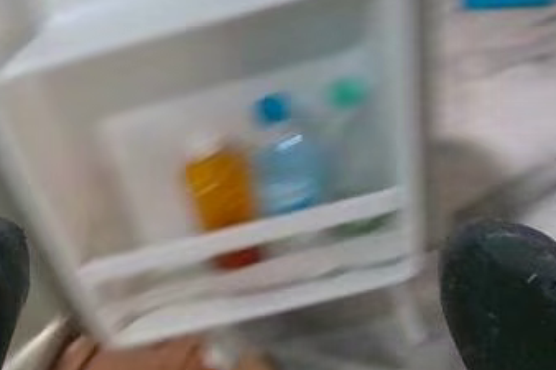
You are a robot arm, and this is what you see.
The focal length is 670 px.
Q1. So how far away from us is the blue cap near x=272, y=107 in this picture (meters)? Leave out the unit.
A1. 0.59

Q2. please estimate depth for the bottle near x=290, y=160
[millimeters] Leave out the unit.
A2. 618

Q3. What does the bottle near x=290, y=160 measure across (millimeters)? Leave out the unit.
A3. 61

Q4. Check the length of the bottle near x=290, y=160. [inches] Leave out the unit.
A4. 4

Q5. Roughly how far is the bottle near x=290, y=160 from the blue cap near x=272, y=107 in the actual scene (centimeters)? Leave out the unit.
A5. 5

